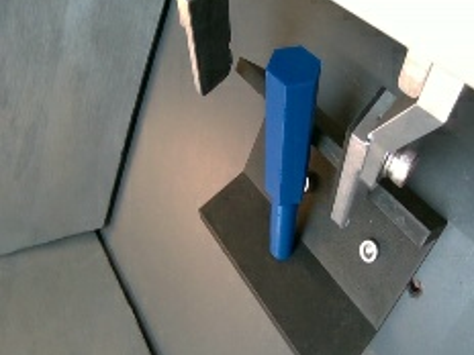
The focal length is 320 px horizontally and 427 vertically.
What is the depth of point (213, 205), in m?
0.221
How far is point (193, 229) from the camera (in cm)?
28.1
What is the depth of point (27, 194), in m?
0.353
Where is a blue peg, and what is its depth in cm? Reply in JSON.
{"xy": [291, 74], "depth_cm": 12.3}
